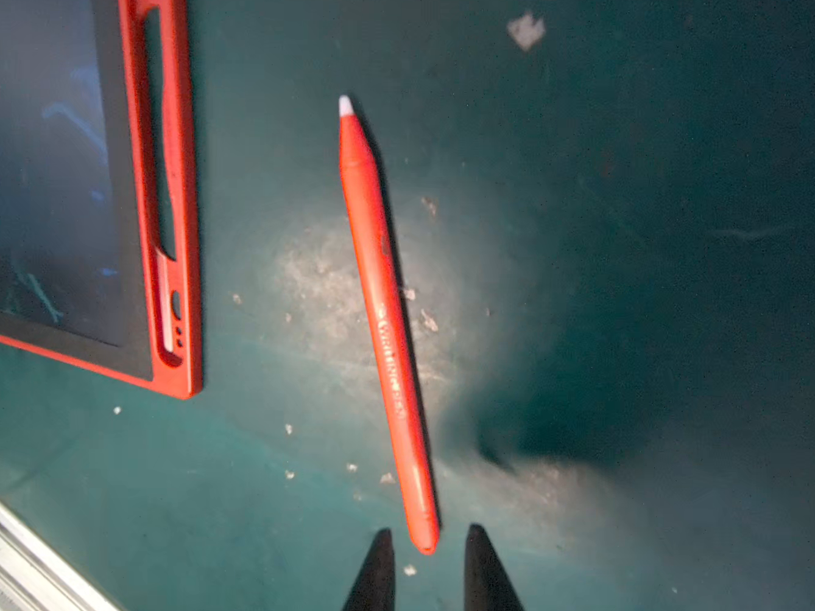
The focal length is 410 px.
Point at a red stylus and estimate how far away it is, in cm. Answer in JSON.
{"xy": [357, 162], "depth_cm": 9.5}
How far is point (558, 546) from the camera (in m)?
0.11
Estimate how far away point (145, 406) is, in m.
0.14
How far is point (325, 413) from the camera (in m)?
0.12
